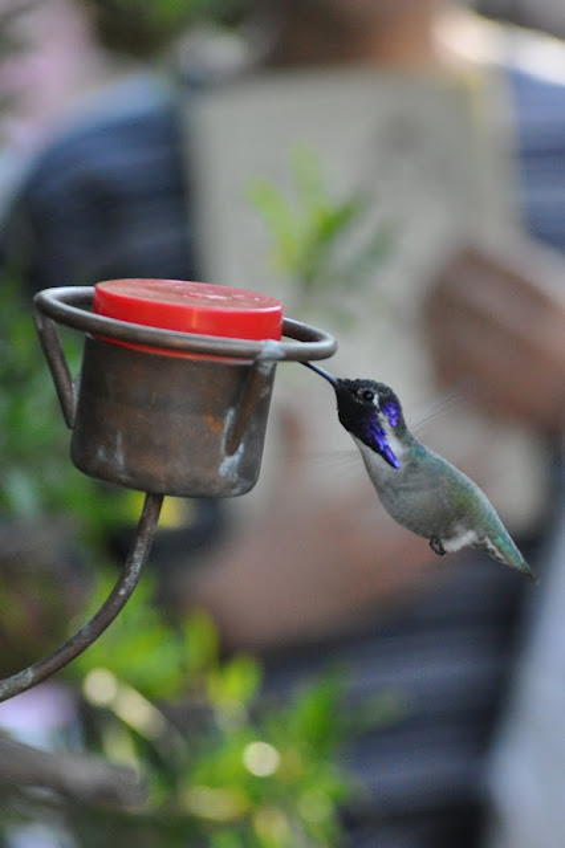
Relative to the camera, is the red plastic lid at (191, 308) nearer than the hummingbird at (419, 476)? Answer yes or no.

yes

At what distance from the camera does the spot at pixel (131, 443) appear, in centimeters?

49.7 centimeters

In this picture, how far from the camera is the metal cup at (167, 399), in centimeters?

49.7 centimeters

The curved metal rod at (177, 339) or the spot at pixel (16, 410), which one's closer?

the curved metal rod at (177, 339)

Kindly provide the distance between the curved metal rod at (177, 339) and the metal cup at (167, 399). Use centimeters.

3.4 centimeters

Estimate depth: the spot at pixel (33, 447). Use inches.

32.7 inches

